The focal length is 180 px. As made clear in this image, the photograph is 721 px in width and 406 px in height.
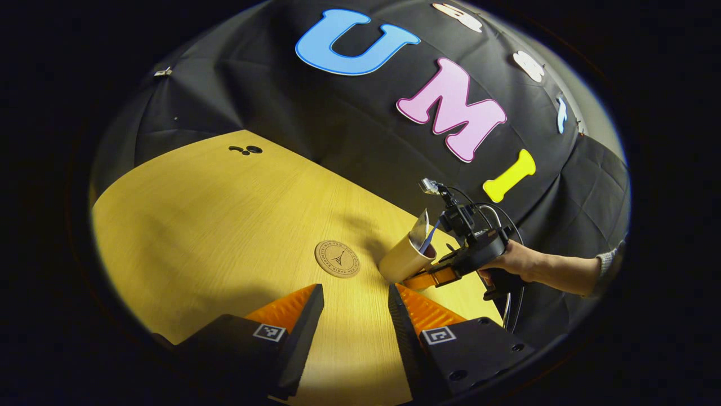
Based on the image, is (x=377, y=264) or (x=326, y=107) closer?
(x=377, y=264)

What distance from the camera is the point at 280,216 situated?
12.25 inches

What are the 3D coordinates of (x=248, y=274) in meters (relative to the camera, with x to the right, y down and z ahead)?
(-0.145, 0.095, 0.185)

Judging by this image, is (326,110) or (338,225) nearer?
(338,225)

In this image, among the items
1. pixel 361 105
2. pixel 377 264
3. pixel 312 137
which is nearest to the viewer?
pixel 377 264

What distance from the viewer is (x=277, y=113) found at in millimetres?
459

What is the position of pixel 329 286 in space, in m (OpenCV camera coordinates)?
(-0.048, 0.134, 0.250)

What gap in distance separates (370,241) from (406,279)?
0.135m

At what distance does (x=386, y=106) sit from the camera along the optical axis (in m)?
0.452

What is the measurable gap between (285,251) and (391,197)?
515 mm

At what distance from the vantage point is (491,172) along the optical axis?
579 millimetres

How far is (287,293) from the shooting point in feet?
0.653

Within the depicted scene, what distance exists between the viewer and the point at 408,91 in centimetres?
41.3

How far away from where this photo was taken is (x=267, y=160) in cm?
43.8

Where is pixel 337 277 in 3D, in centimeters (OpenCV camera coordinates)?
(-3.9, 12.7, 27.5)

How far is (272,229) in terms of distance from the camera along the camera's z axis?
0.274 metres

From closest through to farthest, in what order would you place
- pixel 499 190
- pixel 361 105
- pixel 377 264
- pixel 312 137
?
pixel 377 264 < pixel 361 105 < pixel 312 137 < pixel 499 190

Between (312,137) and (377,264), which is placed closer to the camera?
(377,264)

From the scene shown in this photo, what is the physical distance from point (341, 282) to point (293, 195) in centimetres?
24.2

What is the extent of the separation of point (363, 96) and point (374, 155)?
9.04 inches

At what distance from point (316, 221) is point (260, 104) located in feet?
1.572

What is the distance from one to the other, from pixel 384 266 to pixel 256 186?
323 mm

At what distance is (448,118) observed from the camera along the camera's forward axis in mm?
462
